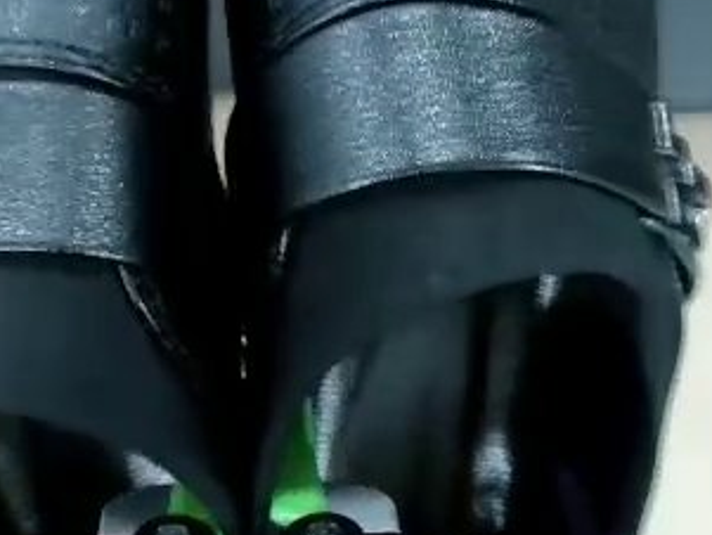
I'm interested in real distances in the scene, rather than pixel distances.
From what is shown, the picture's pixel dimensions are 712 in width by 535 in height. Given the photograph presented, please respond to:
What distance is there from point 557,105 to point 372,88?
2.3 centimetres

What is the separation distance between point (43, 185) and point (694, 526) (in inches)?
18.22

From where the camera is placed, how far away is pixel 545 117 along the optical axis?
102 mm

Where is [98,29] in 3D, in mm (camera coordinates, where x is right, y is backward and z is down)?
(-33, -105, -31)

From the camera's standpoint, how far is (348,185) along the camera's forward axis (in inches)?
4.03

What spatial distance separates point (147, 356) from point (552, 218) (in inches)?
1.98

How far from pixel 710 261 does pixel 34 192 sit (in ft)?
1.462

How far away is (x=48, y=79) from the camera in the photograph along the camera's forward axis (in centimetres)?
10.1

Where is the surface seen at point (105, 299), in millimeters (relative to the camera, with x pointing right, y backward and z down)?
(-29, -96, 4)

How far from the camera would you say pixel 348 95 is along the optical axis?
105mm

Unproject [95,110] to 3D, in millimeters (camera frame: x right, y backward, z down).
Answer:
(-32, -102, -19)

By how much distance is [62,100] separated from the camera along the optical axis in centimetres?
10.0

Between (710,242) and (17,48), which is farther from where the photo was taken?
(710,242)

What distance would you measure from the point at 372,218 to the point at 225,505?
0.042 meters

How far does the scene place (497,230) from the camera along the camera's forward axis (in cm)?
9.8

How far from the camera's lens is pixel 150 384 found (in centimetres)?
9.9

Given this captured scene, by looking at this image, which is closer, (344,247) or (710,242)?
(344,247)

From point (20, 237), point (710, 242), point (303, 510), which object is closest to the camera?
point (20, 237)

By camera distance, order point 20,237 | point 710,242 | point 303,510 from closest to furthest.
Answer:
point 20,237, point 303,510, point 710,242

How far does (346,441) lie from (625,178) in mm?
60

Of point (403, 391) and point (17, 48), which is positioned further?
point (403, 391)

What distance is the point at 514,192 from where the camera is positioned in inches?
3.89

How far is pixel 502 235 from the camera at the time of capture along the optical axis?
98 millimetres
